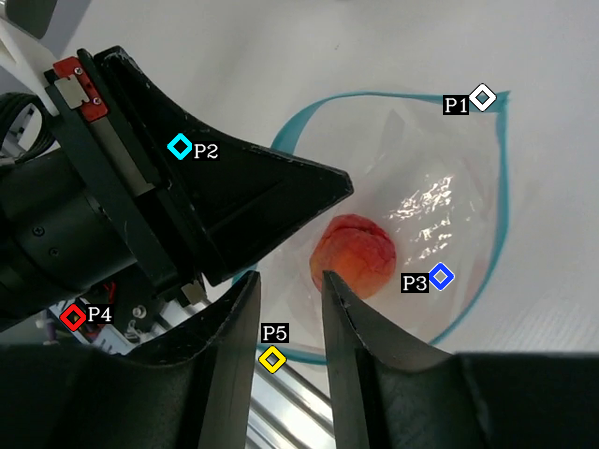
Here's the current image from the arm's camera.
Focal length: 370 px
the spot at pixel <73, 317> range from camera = 40.4 centimetres
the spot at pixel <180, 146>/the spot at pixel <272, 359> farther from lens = the spot at pixel <272, 359>
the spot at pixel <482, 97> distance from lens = 29.5 centimetres
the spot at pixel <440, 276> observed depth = 29.1 centimetres
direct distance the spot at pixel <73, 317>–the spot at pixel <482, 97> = 46.3 centimetres
